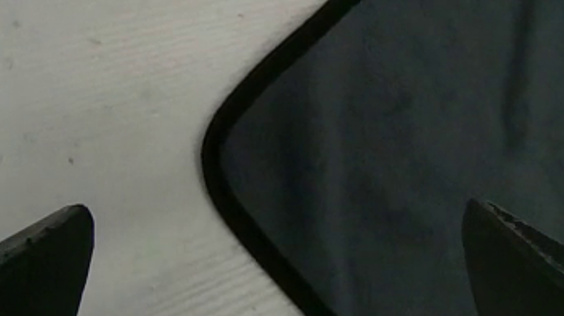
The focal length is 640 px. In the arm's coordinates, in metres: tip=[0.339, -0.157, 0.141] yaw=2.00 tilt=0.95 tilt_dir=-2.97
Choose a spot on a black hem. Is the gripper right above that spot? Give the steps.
Black hem: pixel (338, 7)
Going straight down, the gripper lands at: (185, 182)
Error right in the picture ≈ 0.070 m
Error up in the picture ≈ 0.081 m
Picture right, in the arm's axes = (cos(yaw), sin(yaw)) = (cos(2.00), sin(2.00)) = (-0.416, 0.909)
Picture up, in the arm's axes = (-sin(yaw), cos(yaw)) = (-0.909, -0.416)
Move = error right × picture right + error up × picture up = 0.070 × (-0.416, 0.909) + 0.081 × (-0.909, -0.416) = (-0.103, 0.030) m
Target = tip + move = (0.339, -0.157) + (-0.103, 0.030) = (0.236, -0.127) m
Length of the move = √((-0.103)² + 0.030²) = 0.107 m
Lined up (within 0.02 m)? 0.107 ≥ 0.02, so no
